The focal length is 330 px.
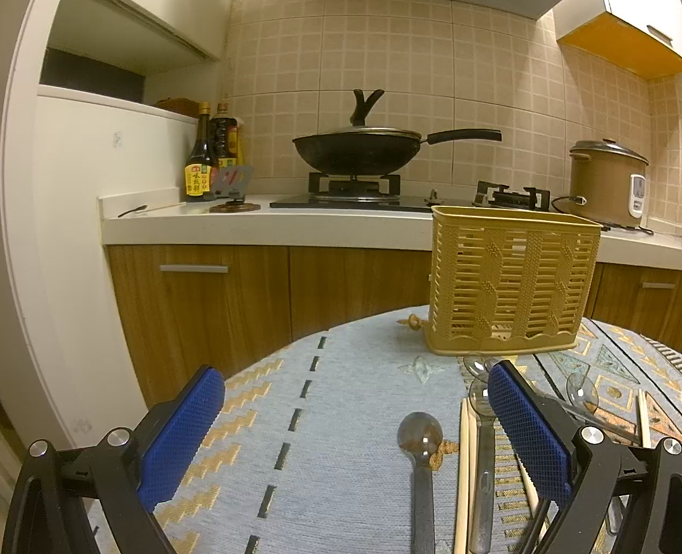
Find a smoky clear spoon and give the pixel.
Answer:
(421, 479)

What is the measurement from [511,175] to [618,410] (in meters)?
0.990

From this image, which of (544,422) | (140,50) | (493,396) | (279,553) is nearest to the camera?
(544,422)

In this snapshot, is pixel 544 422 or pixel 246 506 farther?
pixel 246 506

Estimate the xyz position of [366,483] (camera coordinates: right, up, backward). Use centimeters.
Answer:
(1.5, -13.3, -18.2)

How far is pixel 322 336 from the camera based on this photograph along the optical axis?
37.2cm

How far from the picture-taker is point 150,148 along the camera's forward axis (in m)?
0.661

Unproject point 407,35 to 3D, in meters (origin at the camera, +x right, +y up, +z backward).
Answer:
(0.213, 0.817, -0.884)

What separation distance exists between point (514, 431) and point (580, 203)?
96.0 cm

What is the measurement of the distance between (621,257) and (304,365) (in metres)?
0.608

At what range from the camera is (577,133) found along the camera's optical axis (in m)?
0.919

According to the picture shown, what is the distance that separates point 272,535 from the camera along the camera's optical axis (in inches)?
5.62

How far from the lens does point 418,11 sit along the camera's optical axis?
0.849 meters

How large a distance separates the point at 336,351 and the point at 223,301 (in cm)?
30.4

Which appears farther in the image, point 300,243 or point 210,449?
point 300,243

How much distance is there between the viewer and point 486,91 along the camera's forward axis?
920mm

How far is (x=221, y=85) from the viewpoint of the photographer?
0.973 metres

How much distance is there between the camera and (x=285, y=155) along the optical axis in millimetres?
1040
